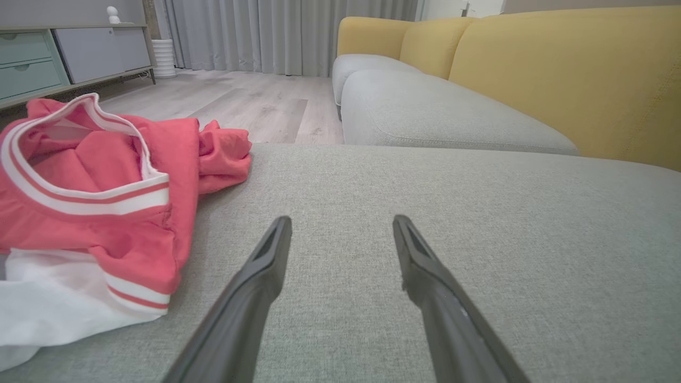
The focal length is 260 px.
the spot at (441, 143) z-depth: 61.3 centimetres.
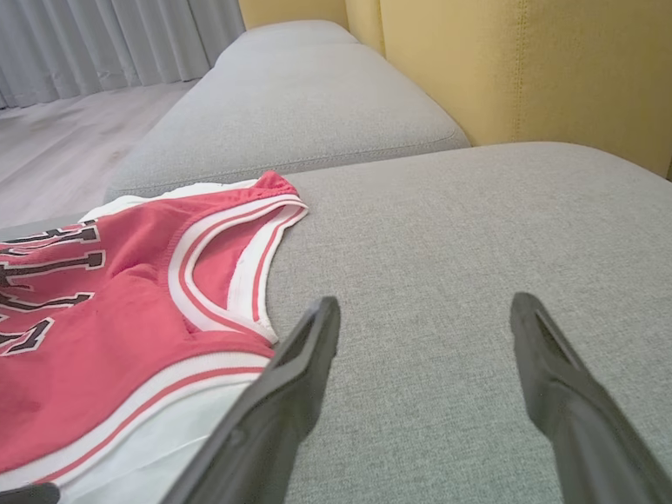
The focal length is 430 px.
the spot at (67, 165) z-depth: 205.0 centimetres.
